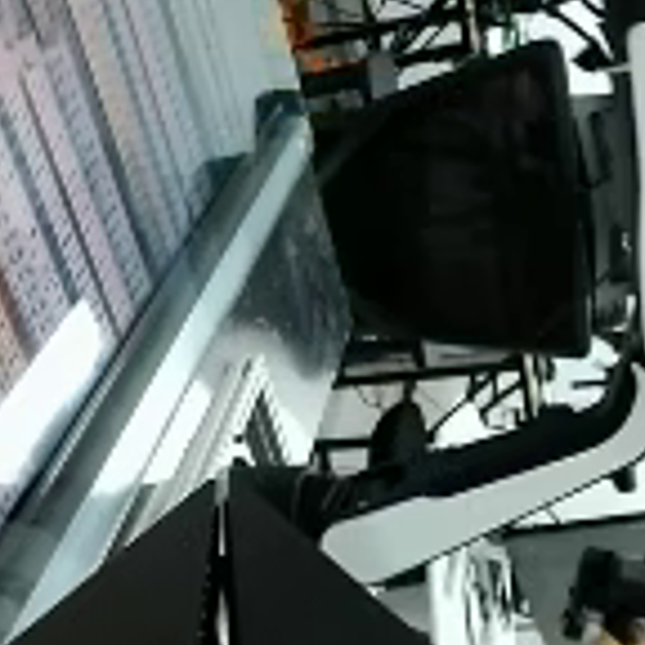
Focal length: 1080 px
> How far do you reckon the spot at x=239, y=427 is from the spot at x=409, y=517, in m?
0.175m
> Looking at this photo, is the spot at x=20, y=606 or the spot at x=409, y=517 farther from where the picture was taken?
The spot at x=409, y=517
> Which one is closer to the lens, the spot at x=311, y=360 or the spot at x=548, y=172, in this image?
The spot at x=311, y=360
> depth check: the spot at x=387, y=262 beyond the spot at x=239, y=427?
Yep
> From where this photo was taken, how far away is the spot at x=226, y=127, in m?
0.975m
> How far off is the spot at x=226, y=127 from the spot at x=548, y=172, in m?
0.726m
